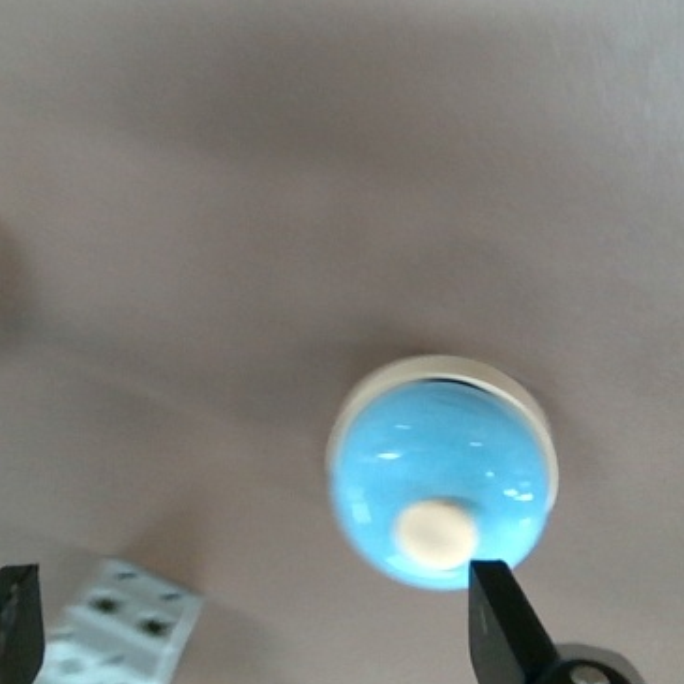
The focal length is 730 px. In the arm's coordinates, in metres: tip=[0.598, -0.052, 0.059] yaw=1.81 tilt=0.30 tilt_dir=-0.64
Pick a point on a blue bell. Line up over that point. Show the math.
Blue bell: at (443, 467)
Going straight down, the gripper lands at: (314, 440)
Error right in the picture ≈ 0.040 m
Error up in the picture ≈ 0.013 m (as if seen from straight overhead; perspective puts the point's pixel below the landing spot)
Picture right, in the arm's axes = (cos(yaw), sin(yaw)) = (cos(1.81), sin(1.81)) = (-0.237, 0.972)
Picture up, in the arm's axes = (-sin(yaw), cos(yaw)) = (-0.972, -0.237)
Move = error right × picture right + error up × picture up = 0.040 × (-0.237, 0.972) + 0.013 × (-0.972, -0.237) = (-0.022, 0.036) m
Goal = tip + move = (0.598, -0.052) + (-0.022, 0.036) = (0.576, -0.016) m
Distance to move = √((-0.022)² + 0.036²) = 0.042 m
Lined up already (within 0.02 m)? 0.042 ≥ 0.02, so no
